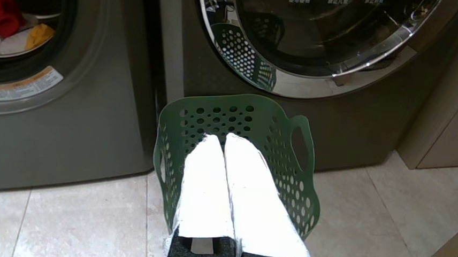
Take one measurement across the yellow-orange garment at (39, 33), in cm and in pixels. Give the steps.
True span ≈ 7.3 cm
Edges: (26, 44), (49, 26)
Apparent span = √((49 − 26)² + (44 − 26)²) = 29 px
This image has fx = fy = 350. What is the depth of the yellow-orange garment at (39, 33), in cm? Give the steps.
Distance = focal length × true span / apparent span = 350 × 7.3 / 29 = 88.1 cm
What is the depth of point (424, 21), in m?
0.689
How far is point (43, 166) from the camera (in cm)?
92.8
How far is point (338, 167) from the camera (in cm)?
106.0
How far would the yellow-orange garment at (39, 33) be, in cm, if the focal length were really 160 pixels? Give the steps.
Distance = focal length × true span / apparent span = 160 × 7.3 / 29 = 40.3 cm
